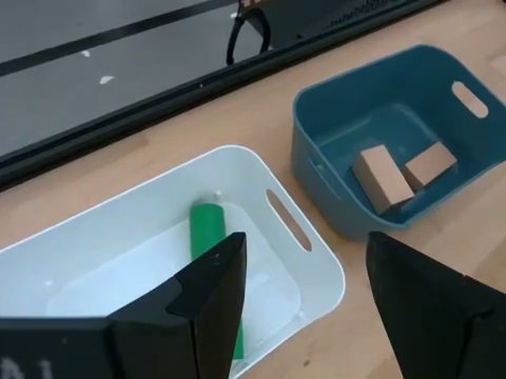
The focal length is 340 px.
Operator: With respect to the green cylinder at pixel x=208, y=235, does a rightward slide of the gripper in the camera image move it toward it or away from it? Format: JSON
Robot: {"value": "away from it"}
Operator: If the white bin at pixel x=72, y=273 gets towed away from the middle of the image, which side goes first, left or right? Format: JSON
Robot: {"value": "left"}
